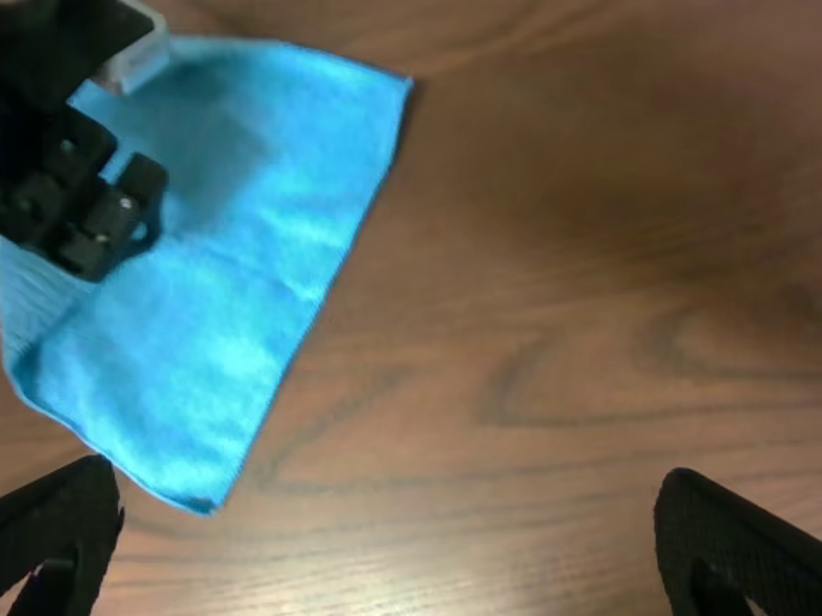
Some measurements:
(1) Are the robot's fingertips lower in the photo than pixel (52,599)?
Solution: No
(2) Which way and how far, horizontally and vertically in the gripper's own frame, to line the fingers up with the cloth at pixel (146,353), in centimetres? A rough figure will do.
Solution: 15 centimeters left, 10 centimeters down
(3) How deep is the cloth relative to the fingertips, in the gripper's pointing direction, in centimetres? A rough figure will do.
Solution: About 23 centimeters
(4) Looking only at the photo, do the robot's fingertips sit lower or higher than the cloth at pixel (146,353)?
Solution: Lower
